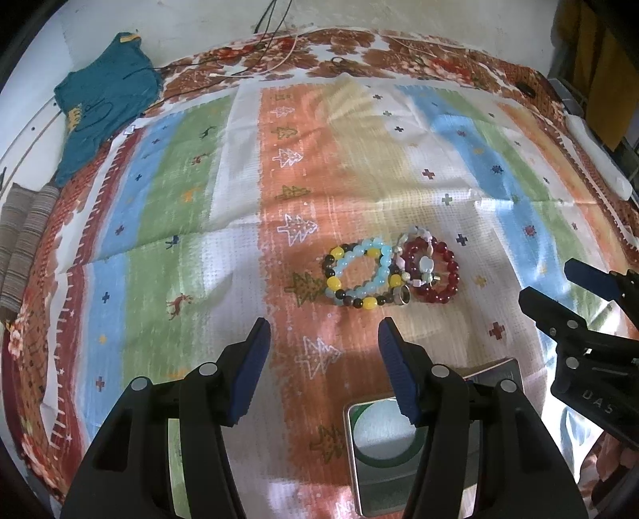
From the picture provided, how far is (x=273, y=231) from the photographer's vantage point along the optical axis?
0.264 meters

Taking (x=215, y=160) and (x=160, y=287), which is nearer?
(x=160, y=287)

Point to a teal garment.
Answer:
(104,104)

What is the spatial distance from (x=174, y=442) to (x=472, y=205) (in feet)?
1.448

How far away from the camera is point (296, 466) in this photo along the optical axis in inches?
6.12

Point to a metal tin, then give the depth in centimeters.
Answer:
(507, 373), 14.3 centimeters

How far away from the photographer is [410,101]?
1.373ft

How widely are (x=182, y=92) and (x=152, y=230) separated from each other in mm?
510

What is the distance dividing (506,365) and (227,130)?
0.498 meters

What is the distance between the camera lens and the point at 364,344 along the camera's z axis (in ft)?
0.717

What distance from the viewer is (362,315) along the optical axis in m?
0.232

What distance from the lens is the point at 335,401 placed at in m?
0.193

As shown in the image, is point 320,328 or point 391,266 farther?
point 391,266

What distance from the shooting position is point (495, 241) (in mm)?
256

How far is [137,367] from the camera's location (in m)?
0.193

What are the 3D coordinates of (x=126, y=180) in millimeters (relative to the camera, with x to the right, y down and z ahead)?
(-370, -156, 330)

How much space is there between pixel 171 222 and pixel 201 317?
0.476ft

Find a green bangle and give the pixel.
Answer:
(383, 451)

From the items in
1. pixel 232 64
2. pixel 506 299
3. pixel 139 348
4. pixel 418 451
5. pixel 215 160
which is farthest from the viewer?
pixel 232 64

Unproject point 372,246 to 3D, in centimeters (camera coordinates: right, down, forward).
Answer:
(5.1, -1.8, 25.5)
